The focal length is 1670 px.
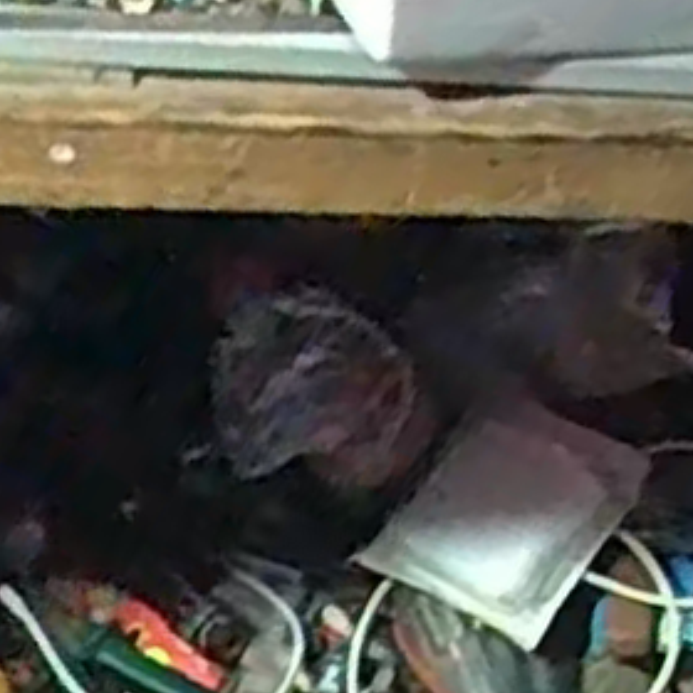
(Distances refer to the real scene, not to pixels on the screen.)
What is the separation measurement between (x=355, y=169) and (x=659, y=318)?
14.00 inches

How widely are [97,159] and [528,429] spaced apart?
34.3cm

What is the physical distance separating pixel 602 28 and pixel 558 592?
0.343 m

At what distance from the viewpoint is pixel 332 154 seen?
46.4 centimetres

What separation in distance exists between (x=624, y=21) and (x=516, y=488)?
1.072ft

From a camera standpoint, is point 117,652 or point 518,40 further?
point 117,652

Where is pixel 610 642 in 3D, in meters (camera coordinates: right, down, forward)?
(0.117, 0.131, 0.740)

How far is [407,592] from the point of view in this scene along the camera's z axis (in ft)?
2.570

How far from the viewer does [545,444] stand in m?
0.757

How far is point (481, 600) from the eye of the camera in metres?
0.746

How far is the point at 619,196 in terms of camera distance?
0.476 metres

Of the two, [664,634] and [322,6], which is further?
[664,634]

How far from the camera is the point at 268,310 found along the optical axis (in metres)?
0.732

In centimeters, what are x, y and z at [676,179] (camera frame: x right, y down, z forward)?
(9.5, -4.8, 47.3)

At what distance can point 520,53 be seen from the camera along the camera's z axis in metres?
0.467

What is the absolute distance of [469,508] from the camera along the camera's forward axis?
75.1 centimetres

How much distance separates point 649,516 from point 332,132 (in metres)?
0.367

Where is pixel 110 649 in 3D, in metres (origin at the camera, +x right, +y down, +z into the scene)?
(-0.109, 0.140, 0.781)

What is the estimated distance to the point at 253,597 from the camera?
0.813 metres

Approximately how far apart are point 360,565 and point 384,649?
0.041 meters
